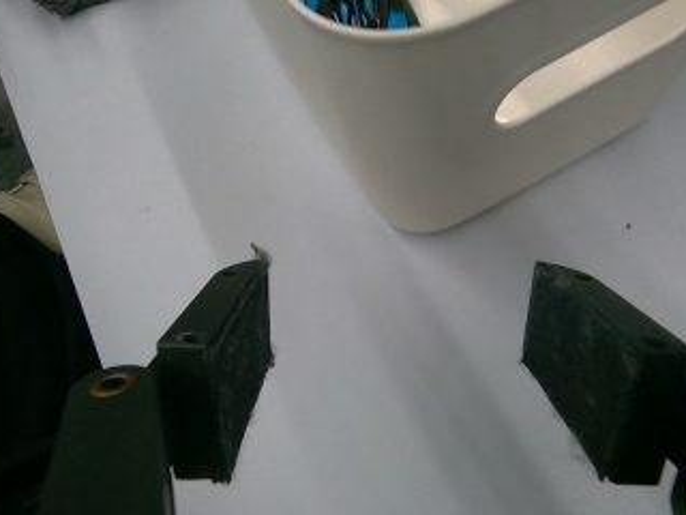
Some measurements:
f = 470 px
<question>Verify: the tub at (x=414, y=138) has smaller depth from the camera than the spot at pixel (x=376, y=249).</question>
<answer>Yep</answer>
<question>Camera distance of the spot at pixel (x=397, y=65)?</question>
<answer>122 mm</answer>
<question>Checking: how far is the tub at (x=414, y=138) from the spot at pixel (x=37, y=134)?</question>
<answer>300 mm</answer>
